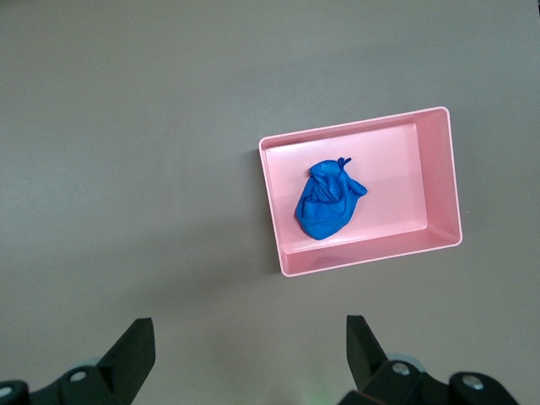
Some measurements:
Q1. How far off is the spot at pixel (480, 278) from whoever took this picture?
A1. 67.5 cm

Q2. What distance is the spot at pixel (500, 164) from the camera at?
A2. 64.3 cm

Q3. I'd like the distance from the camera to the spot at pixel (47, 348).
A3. 67.3 cm

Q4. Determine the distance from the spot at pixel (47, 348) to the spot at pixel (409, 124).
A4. 86.3 cm

